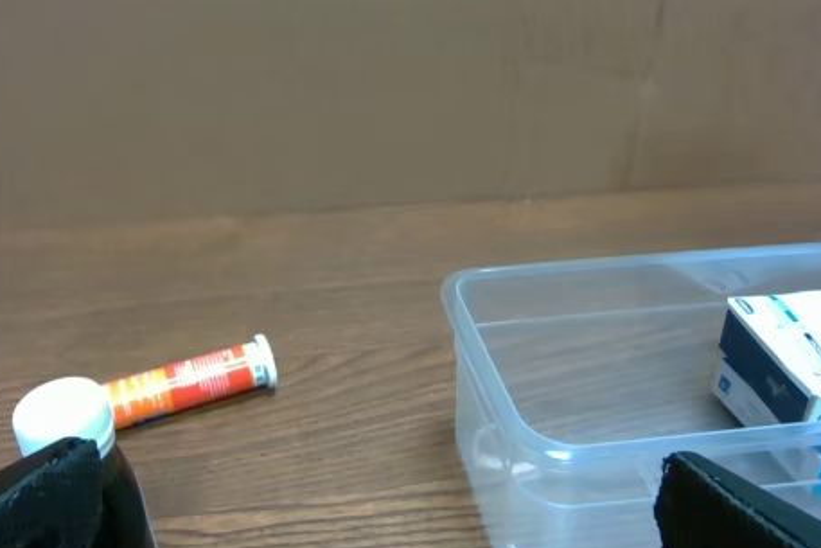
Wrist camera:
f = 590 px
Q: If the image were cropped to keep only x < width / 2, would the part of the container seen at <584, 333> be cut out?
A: yes
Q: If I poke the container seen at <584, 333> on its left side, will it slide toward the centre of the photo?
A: no
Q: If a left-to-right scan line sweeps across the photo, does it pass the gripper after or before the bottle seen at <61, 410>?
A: after
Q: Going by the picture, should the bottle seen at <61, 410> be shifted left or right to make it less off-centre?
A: right
